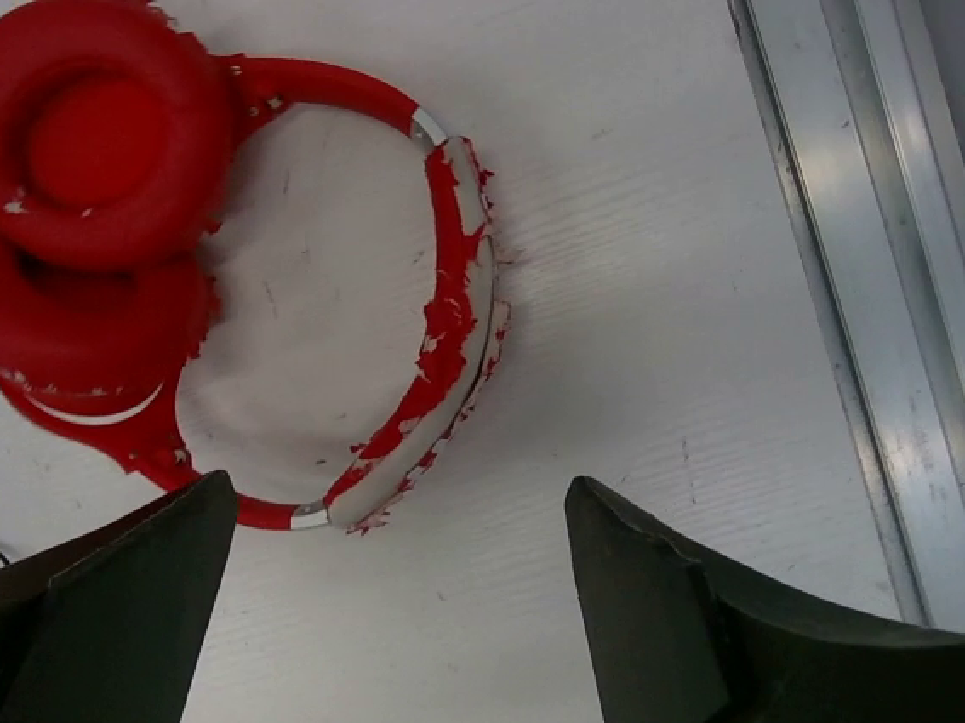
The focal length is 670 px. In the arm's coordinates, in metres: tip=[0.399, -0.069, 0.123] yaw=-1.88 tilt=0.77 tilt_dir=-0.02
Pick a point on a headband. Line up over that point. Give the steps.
Headband: pixel (453, 256)
Where the gripper would land: (488, 419)
Offset right in the image ~ -0.006 m
Offset up in the image ~ 0.058 m
Image right, in the arm's axes = (cos(yaw), sin(yaw)) = (cos(-1.88), sin(-1.88)) = (-0.304, -0.953)
Image up, in the arm's axes = (-sin(yaw), cos(yaw)) = (0.953, -0.304)
Move = offset right * image right + offset up * image up = -0.006 * (-0.304, -0.953) + 0.058 * (0.953, -0.304) = (0.057, -0.012) m
Goal = tip + move = (0.399, -0.069) + (0.057, -0.012) = (0.456, -0.081) m
Length of the move = sqrt(0.057**2 + (-0.012)**2) = 0.058 m
Already lined up (within 0.02 m)? 0.058 >= 0.02, so no
